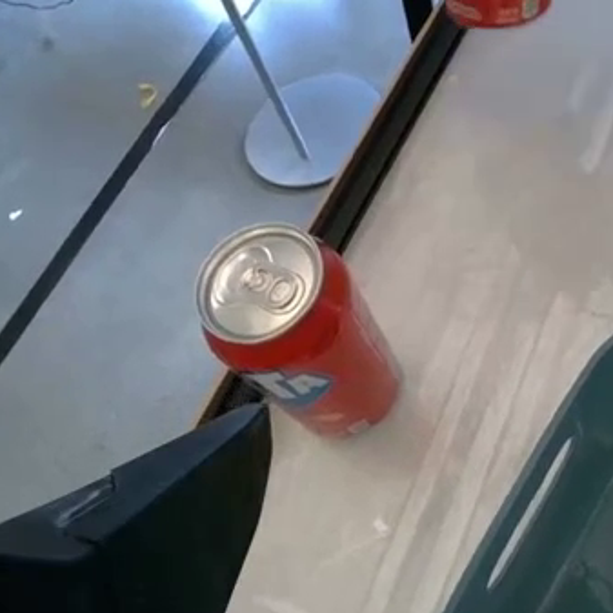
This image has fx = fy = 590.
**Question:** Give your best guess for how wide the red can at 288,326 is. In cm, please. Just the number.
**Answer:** 6.1

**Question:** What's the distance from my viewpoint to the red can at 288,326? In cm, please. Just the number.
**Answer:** 22.6

